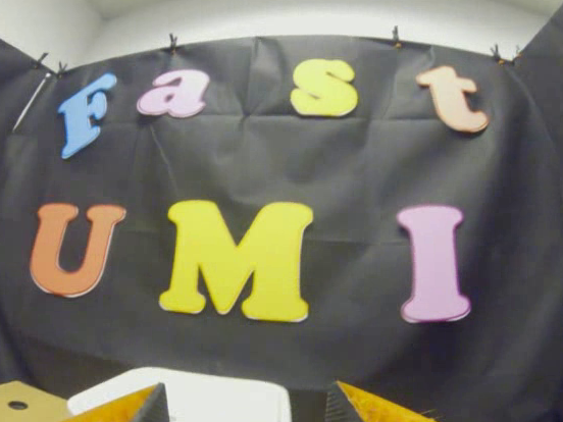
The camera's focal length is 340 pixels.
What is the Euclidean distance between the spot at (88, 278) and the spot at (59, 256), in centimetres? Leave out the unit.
13.0

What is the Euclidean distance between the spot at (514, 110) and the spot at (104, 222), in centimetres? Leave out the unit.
120.6

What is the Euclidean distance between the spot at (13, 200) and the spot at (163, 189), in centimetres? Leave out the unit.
55.5

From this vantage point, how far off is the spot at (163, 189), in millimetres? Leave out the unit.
808

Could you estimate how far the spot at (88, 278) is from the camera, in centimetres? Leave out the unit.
72.1

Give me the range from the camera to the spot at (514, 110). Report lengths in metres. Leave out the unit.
0.728

